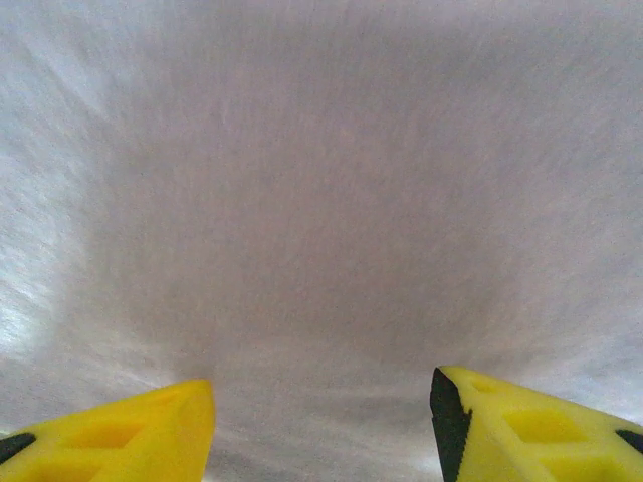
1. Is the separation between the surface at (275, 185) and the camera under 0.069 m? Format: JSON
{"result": false}
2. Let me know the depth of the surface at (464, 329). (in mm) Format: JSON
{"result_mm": 100}
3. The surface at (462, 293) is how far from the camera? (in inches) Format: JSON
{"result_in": 3.8}
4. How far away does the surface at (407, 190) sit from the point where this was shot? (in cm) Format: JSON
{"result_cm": 8.9}
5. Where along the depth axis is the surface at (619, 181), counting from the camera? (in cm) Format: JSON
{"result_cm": 8.6}
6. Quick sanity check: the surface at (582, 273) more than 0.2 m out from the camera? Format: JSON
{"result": false}
